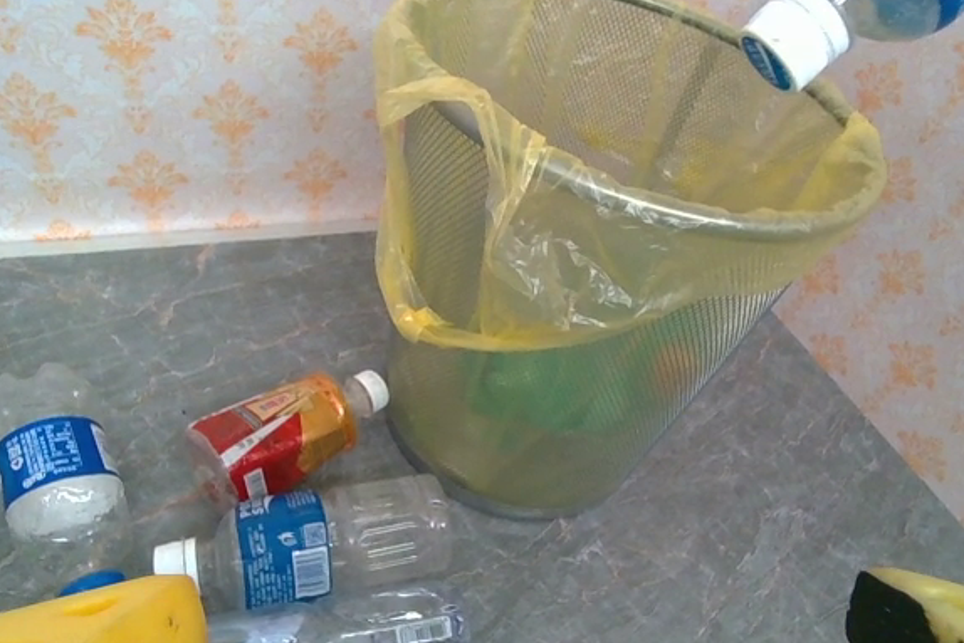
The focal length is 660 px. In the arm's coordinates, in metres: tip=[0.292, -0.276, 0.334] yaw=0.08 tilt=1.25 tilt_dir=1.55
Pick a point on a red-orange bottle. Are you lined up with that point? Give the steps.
Red-orange bottle: pixel (277, 433)
Going straight down, the gripper lands: below the image
Error right in the image ≈ -0.078 m
Error up in the image ≈ 0.208 m
Image right, in the arm's axes = (cos(yaw), sin(yaw)) = (cos(0.08), sin(0.08)) = (0.997, 0.080)
Image up, in the arm's axes = (-sin(yaw), cos(yaw)) = (-0.080, 0.997)
Move = error right * image right + error up * image up = -0.078 * (0.997, 0.080) + 0.208 * (-0.080, 0.997) = (-0.094, 0.201) m
New position = tip + move = (0.292, -0.276) + (-0.094, 0.201) = (0.198, -0.075) m
Distance to move = sqrt((-0.094)^2 + 0.201^2) = 0.222 m
Lined up (within 0.02 m)? 0.222 >= 0.02, so no
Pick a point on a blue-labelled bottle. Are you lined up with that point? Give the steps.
Blue-labelled bottle: pixel (304, 546)
Going straight down, the gripper lands: below the image
Error right in the image ≈ -0.046 m
Error up in the image ≈ 0.138 m
Image right, in the arm's axes = (cos(yaw), sin(yaw)) = (cos(0.08), sin(0.08)) = (0.997, 0.080)
Image up, in the arm's axes = (-sin(yaw), cos(yaw)) = (-0.080, 0.997)
Move = error right * image right + error up * image up = -0.046 * (0.997, 0.080) + 0.138 * (-0.080, 0.997) = (-0.057, 0.134) m
New position = tip + move = (0.292, -0.276) + (-0.057, 0.134) = (0.235, -0.142) m
Distance to move = sqrt((-0.057)^2 + 0.134^2) = 0.146 m
Lined up (within 0.02 m)? 0.146 >= 0.02, so no
